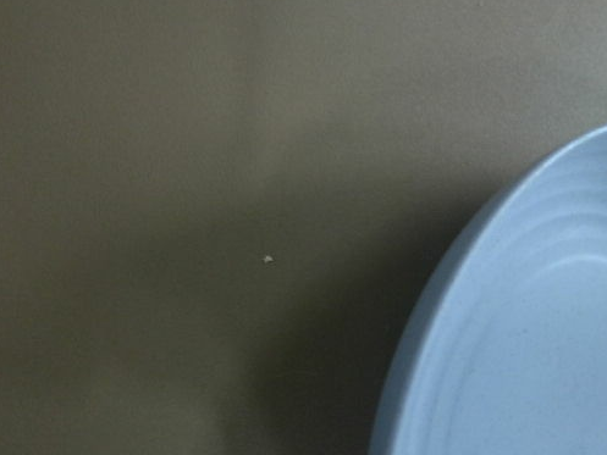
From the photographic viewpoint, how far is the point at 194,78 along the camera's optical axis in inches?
6.74

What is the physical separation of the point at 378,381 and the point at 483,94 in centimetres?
10.7

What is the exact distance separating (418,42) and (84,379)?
0.150 metres

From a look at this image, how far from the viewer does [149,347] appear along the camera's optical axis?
17.3 centimetres

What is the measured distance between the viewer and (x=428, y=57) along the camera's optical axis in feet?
0.629

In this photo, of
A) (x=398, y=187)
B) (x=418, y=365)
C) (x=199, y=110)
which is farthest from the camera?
(x=398, y=187)

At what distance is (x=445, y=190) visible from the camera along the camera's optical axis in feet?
0.649

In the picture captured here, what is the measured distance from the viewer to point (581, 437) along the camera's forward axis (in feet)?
0.664

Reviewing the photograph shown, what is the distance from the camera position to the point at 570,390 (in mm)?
199

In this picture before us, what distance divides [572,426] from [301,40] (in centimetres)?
16.4

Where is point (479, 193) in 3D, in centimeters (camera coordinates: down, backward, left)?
(-1.2, -20.2, -6.3)

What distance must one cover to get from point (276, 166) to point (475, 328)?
0.082 metres

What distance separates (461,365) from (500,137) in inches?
3.26

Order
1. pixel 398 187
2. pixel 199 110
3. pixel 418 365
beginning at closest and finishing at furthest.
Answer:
pixel 418 365, pixel 199 110, pixel 398 187

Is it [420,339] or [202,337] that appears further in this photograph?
[202,337]

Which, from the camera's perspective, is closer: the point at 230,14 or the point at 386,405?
the point at 386,405

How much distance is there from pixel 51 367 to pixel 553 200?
161 millimetres

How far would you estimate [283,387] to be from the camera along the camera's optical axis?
0.611 feet

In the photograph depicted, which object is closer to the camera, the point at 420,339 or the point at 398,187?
the point at 420,339

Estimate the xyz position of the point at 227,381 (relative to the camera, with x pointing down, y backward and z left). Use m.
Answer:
(0.049, -0.181, 0.024)

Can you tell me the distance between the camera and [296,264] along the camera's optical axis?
0.184 m

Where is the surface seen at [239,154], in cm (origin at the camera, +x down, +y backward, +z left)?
(-2.3, -17.7, 2.0)

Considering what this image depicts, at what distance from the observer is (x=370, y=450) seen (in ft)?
0.477
